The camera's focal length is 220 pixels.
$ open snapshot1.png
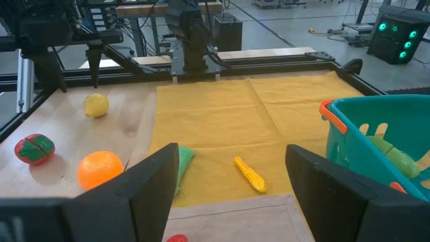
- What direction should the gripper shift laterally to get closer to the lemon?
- Left.
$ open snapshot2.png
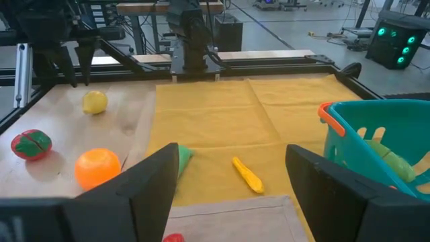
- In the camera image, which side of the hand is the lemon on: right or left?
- Left.
